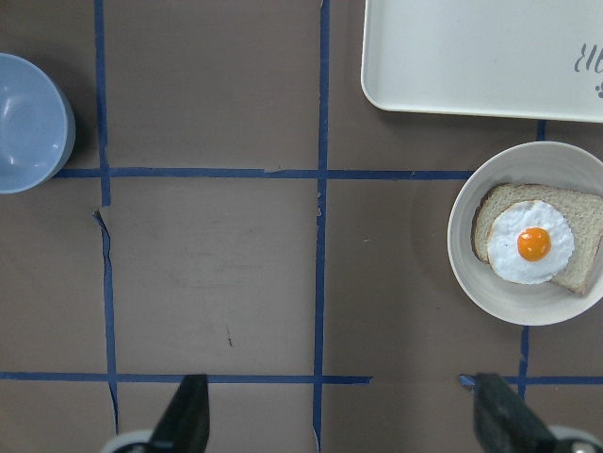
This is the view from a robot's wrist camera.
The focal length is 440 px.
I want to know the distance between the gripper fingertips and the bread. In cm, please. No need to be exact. 43 centimetres
